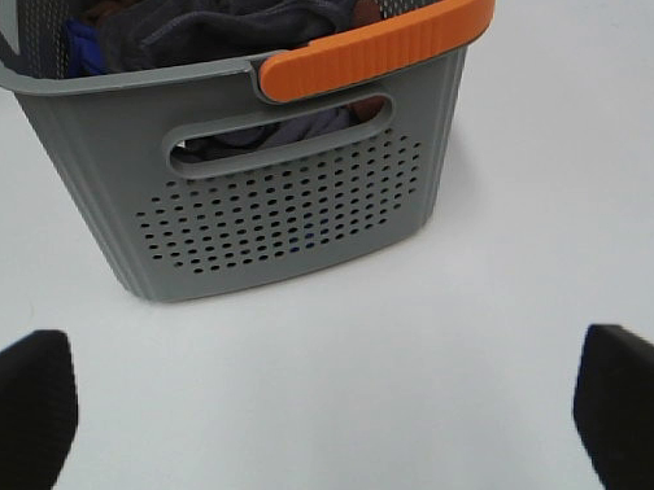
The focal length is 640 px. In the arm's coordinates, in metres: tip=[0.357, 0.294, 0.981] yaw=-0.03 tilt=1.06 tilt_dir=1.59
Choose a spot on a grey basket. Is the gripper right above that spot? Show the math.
Grey basket: pixel (182, 232)
Where the gripper would land: below the image
Offset right in the image ~ -0.090 m
Offset up in the image ~ 0.170 m
Image right, in the arm's axes = (cos(yaw), sin(yaw)) = (cos(-0.03), sin(-0.03)) = (1.000, -0.030)
Image up, in the arm's axes = (-sin(yaw), cos(yaw)) = (0.030, 1.000)
Move = offset right * image right + offset up * image up = -0.090 * (1.000, -0.030) + 0.170 * (0.030, 1.000) = (-0.085, 0.173) m
Target = tip + move = (0.357, 0.294) + (-0.085, 0.173) = (0.272, 0.467) m
Length of the move = sqrt((-0.085)**2 + 0.173**2) = 0.193 m
Lined up (within 0.02 m)? 0.193 >= 0.02, so no
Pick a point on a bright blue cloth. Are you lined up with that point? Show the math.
Bright blue cloth: pixel (87, 61)
Where the gripper would land: below the image
Offset right in the image ~ -0.195 m
Offset up in the image ~ 0.352 m
Image right, in the arm's axes = (cos(yaw), sin(yaw)) = (cos(-0.03), sin(-0.03)) = (1.000, -0.030)
Image up, in the arm's axes = (-sin(yaw), cos(yaw)) = (0.030, 1.000)
Move = offset right * image right + offset up * image up = -0.195 * (1.000, -0.030) + 0.352 * (0.030, 1.000) = (-0.184, 0.358) m
Target = tip + move = (0.357, 0.294) + (-0.184, 0.358) = (0.173, 0.652) m
Length of the move = sqrt((-0.184)**2 + 0.358**2) = 0.403 m
Lined up (within 0.02 m)? 0.403 >= 0.02, so no
